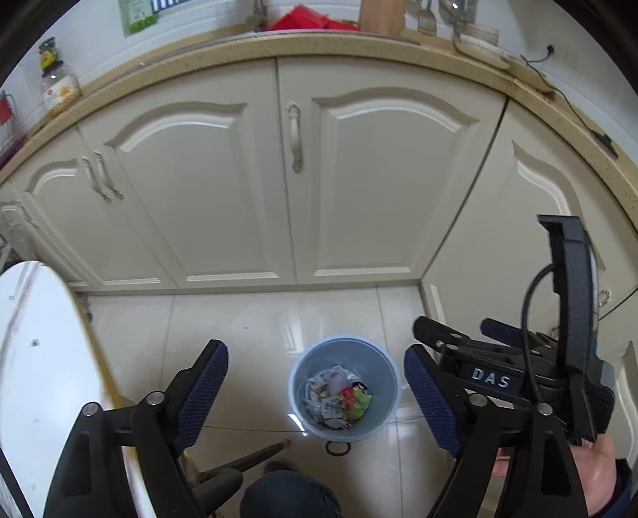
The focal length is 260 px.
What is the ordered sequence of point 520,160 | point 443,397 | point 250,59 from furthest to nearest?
point 520,160 → point 250,59 → point 443,397

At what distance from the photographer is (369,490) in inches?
22.35

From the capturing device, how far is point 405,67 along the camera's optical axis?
35.2 centimetres

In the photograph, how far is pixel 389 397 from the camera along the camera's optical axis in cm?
62.9

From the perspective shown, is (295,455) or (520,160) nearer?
(520,160)

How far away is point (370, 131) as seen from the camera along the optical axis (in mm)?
460

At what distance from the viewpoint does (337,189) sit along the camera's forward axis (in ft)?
1.888

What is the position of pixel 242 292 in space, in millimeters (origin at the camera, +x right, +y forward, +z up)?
(-285, 959, -122)

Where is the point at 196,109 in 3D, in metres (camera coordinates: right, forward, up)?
(-0.214, 0.383, 0.271)

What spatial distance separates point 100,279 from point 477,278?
1.268m

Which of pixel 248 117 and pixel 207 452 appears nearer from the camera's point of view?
pixel 248 117

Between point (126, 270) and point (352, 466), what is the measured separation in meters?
0.970

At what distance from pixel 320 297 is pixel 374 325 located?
21.8cm

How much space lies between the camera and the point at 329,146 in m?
0.484

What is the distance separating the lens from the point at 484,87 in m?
0.362

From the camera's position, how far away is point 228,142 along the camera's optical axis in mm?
451

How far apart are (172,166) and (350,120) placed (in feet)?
1.195

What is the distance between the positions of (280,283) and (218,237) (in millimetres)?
291

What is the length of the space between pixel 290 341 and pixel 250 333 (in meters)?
0.142

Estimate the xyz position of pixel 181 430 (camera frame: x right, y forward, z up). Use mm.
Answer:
(-44, 64, -54)

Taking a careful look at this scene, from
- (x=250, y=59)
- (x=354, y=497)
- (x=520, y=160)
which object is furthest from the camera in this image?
(x=354, y=497)

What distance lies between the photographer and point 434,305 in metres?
0.877

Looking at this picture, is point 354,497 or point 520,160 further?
point 354,497
